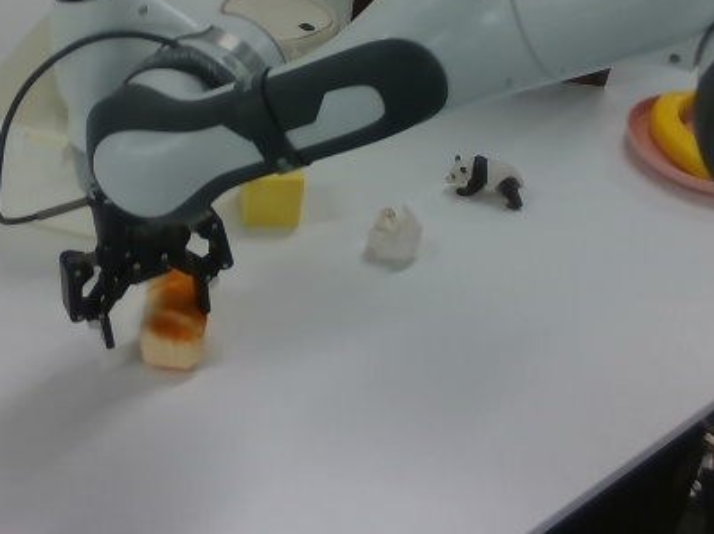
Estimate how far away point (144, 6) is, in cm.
77.7
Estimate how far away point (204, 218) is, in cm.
94.6
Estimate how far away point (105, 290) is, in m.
0.933
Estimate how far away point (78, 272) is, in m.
0.903
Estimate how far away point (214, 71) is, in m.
0.742
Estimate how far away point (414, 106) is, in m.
0.639
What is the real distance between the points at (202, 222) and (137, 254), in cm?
6.3
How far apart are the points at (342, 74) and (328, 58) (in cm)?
1.5
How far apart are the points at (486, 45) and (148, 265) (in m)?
0.417
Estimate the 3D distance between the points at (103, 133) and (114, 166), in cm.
2.2
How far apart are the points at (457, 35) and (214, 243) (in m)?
0.394
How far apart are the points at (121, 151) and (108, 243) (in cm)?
21.5
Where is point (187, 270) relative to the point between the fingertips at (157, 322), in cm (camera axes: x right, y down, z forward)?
3.0, -5.2, -3.7
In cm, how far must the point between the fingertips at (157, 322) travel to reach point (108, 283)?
7.4
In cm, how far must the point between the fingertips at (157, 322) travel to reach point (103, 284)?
7.6
